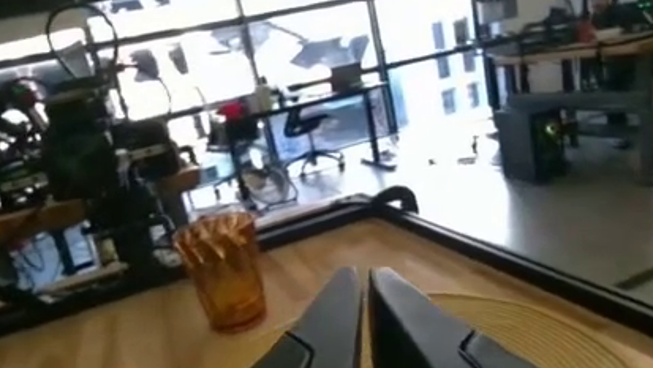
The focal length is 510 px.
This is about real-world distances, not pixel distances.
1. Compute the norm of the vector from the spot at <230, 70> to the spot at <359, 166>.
4.8 ft
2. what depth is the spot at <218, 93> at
15.2 ft
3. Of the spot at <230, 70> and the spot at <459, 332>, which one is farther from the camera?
the spot at <230, 70>
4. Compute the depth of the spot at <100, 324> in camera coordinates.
2.1 ft
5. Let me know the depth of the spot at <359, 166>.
15.9 ft
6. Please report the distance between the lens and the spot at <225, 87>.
15.2 ft
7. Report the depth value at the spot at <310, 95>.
15.3 ft
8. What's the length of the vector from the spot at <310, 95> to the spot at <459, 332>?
15.3 ft
